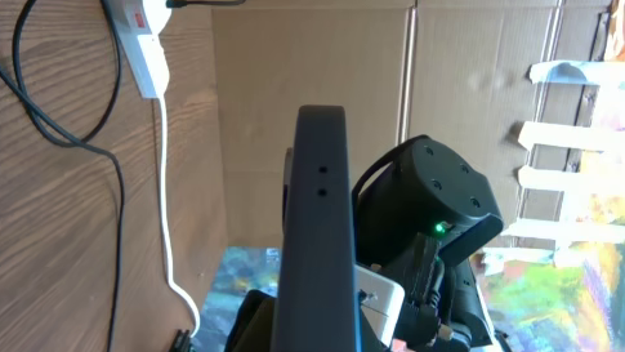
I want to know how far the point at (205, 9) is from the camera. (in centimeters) 85.9 cm
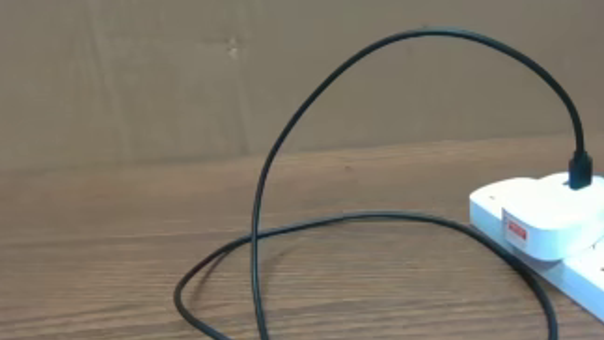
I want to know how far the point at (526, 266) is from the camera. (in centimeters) 42.0 cm
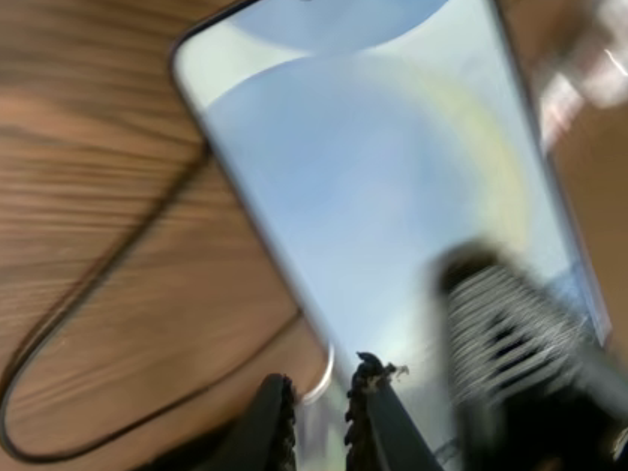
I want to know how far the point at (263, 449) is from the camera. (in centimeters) 6.4 cm
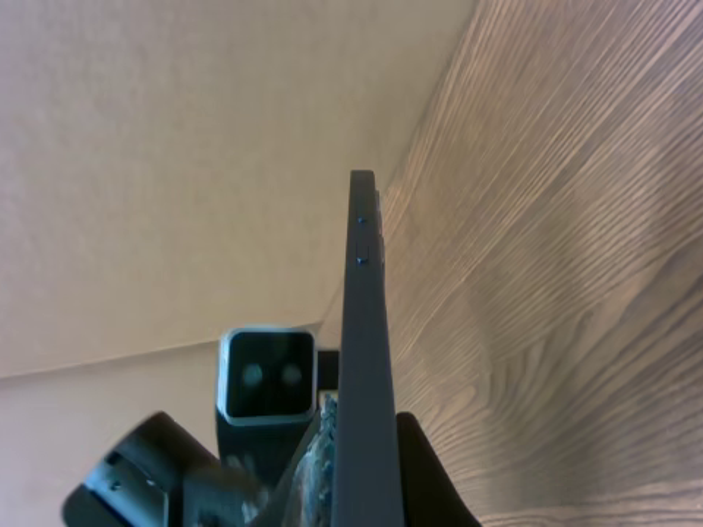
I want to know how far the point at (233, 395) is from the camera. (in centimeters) 21.5 cm
